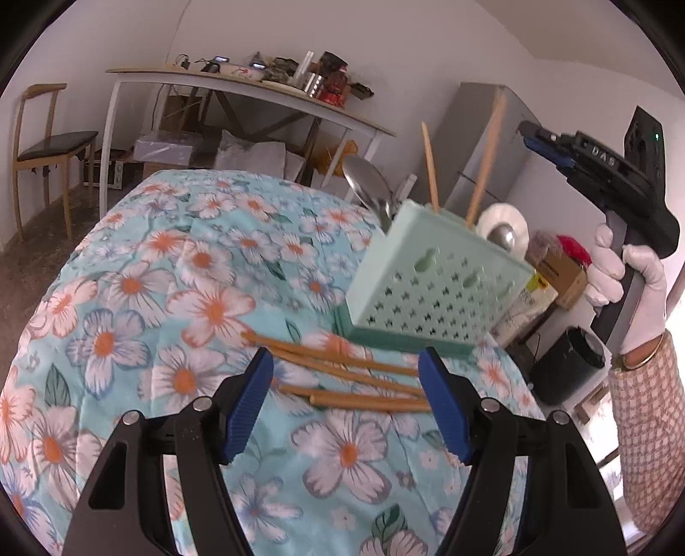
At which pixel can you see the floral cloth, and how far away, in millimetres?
(x=129, y=300), 150 mm

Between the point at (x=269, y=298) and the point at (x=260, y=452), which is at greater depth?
The point at (x=269, y=298).

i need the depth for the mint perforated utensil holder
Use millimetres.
225 mm.

